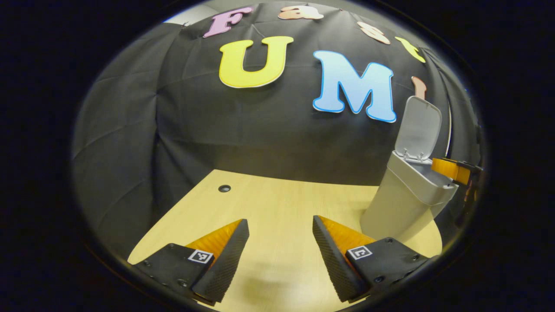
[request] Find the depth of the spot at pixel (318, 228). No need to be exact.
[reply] 120 mm
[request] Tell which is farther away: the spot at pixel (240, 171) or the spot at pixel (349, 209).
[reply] The spot at pixel (240, 171)
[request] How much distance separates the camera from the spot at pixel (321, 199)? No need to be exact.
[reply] 569 mm
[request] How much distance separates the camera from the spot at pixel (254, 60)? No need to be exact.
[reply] 422 mm
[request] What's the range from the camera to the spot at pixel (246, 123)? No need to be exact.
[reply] 558 mm
